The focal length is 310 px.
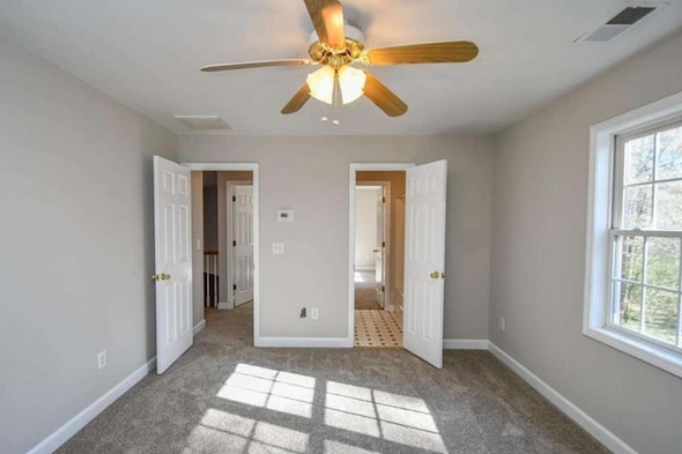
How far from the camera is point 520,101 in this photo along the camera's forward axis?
2.42m

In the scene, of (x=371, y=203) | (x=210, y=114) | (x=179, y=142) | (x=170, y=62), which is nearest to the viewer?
(x=170, y=62)

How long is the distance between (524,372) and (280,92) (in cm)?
317

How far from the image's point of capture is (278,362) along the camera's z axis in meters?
3.07

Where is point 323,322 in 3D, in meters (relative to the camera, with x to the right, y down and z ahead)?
(-0.20, 1.09, 3.48)

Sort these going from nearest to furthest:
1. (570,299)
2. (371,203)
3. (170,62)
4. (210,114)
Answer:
1. (170,62)
2. (570,299)
3. (210,114)
4. (371,203)

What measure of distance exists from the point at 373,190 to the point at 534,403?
708 centimetres

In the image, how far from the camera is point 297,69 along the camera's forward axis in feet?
6.29

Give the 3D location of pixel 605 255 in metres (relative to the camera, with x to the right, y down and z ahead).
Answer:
(1.78, 0.20, 2.07)

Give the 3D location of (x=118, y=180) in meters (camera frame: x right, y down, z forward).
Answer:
(-1.80, -0.37, 2.47)

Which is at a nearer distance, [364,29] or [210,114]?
[364,29]

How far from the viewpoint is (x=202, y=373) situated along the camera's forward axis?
2802mm

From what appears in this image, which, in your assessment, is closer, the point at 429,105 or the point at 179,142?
the point at 429,105

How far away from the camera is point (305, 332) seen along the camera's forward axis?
348 centimetres

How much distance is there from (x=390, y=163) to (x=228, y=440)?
9.36 ft

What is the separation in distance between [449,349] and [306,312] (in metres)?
1.65

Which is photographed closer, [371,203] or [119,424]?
[119,424]

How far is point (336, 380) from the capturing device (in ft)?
8.96

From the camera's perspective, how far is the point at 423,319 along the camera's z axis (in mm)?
3183

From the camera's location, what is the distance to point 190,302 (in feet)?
11.0

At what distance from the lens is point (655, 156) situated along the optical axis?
1791 millimetres

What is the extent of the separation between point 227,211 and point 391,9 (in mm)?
4145

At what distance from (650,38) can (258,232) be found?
10.8 feet
